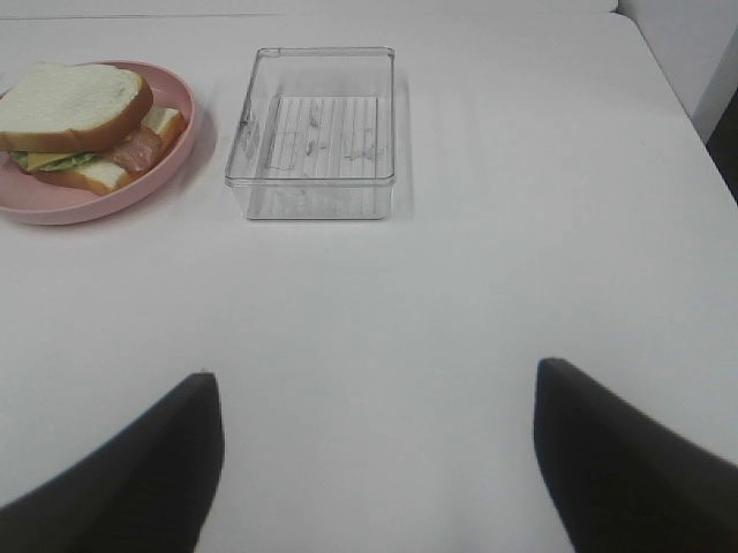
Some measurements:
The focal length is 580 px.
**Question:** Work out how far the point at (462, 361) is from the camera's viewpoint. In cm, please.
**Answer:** 38.4 centimetres.

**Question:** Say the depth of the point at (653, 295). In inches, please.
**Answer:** 16.3 inches.

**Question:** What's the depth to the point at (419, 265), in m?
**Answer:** 0.438 metres.

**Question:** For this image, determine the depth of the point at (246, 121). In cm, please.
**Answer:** 50.0 centimetres.

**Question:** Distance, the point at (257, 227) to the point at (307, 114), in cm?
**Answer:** 15.3 centimetres.

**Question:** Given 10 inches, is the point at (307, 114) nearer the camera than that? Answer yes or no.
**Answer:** No.

